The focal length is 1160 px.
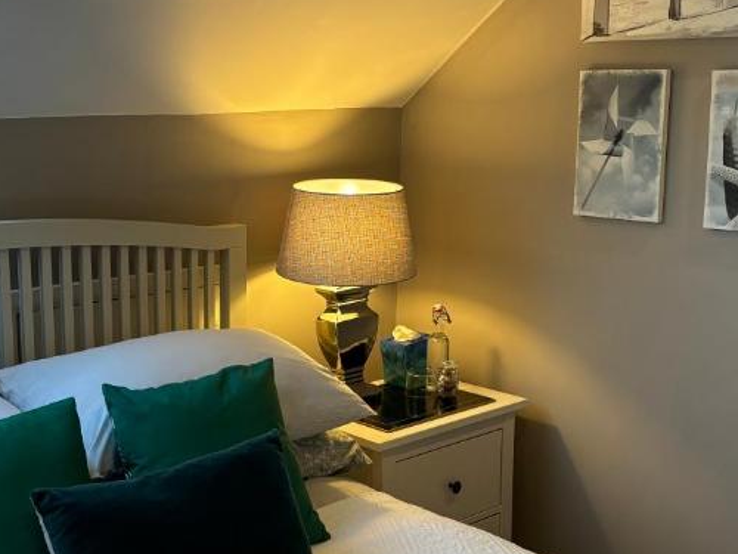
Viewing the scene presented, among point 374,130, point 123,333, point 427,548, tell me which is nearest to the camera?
point 427,548

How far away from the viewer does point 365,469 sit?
9.11 ft

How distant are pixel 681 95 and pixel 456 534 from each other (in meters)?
1.20

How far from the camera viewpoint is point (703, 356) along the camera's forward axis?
2839mm

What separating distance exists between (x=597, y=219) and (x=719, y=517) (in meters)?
0.79

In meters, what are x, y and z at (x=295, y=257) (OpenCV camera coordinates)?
(-0.18, -0.05, 2.91)

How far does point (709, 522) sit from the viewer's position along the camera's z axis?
2.89m

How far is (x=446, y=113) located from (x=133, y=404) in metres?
1.47

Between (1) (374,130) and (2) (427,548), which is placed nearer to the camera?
(2) (427,548)

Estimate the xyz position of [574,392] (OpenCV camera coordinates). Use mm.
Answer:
(547, 308, 3120)

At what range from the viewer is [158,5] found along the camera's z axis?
2478mm

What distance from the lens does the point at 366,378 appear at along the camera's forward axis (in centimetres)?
347

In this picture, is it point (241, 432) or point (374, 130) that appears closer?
point (241, 432)

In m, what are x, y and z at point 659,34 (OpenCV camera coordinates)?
(0.68, -0.57, 2.78)

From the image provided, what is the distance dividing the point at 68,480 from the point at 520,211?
1597 mm

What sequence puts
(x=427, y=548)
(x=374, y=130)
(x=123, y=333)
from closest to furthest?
(x=427, y=548) < (x=123, y=333) < (x=374, y=130)

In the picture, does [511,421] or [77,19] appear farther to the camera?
[511,421]

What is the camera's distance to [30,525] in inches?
73.2

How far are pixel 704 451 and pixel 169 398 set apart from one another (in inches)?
54.7

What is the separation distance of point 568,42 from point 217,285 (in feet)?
3.56

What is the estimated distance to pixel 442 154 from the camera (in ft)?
10.9

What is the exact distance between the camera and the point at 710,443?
2.86 meters

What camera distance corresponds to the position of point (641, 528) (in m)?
3.03
